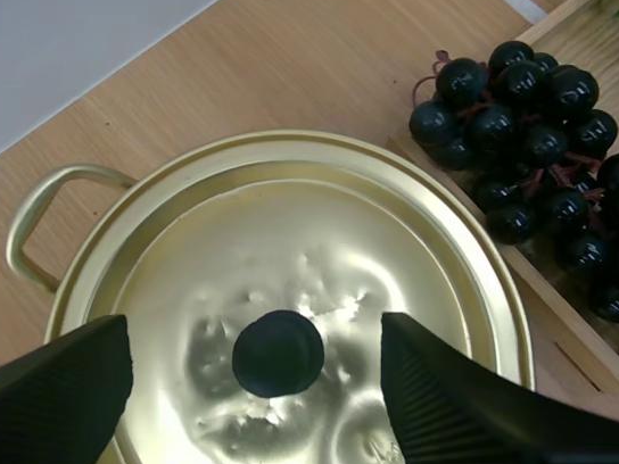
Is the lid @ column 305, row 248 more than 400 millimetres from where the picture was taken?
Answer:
no
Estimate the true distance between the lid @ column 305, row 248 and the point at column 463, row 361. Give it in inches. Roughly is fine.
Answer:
approximately 3 inches
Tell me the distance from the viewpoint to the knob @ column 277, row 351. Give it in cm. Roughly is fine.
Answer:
approximately 13 centimetres
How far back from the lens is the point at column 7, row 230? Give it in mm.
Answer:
approximately 248 millimetres
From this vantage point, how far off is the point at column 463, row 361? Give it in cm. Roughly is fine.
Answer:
approximately 8 centimetres
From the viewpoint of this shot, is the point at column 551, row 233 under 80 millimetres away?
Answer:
no
